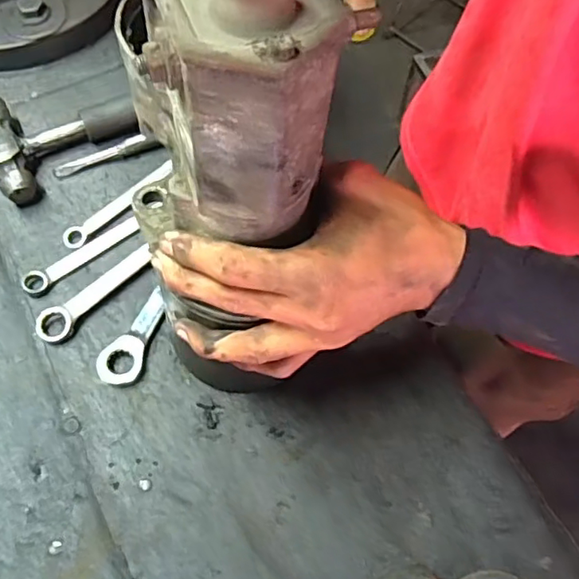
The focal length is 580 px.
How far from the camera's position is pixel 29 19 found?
1.789ft

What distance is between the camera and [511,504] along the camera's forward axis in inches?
16.28

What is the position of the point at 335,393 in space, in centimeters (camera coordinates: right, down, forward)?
(3.4, 8.0, 44.0)

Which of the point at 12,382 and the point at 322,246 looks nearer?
the point at 322,246

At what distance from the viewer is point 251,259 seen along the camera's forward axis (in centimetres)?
28.7

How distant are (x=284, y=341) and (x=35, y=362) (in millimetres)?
225

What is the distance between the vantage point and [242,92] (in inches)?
8.48

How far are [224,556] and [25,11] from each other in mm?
516

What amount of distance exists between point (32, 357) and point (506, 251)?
13.51 inches

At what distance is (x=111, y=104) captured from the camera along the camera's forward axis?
0.520 metres

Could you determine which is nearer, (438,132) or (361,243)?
(361,243)

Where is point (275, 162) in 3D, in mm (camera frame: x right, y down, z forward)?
(-7, -52, 244)

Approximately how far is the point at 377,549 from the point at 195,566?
126 mm

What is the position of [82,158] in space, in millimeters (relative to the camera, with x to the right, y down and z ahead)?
(-186, -116, 513)

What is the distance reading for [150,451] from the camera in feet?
1.328

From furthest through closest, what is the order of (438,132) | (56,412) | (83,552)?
(438,132)
(56,412)
(83,552)

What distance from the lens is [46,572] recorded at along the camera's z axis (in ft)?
1.184

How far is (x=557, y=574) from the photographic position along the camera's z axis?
39.3 centimetres

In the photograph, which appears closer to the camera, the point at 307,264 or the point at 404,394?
the point at 307,264

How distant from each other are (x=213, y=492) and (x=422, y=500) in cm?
15.0

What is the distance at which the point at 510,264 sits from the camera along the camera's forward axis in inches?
12.53

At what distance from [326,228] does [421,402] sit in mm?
192

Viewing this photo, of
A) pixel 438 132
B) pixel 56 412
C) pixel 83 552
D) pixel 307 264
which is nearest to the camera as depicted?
pixel 307 264
